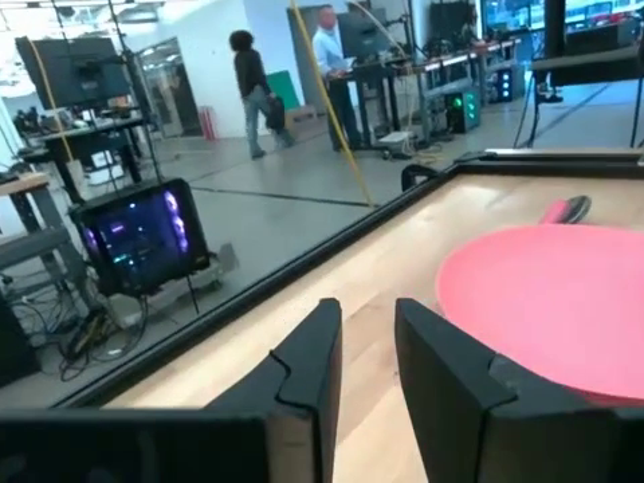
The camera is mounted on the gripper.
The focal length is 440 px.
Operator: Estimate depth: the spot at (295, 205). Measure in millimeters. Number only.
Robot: 3621
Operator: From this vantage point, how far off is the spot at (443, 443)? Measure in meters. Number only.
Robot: 0.073
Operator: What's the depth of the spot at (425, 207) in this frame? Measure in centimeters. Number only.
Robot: 69.8
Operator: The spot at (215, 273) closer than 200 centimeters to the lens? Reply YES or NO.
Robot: NO
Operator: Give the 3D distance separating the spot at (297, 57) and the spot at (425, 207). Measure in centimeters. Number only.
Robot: 596.8
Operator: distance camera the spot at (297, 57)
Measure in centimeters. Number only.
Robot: 608.3
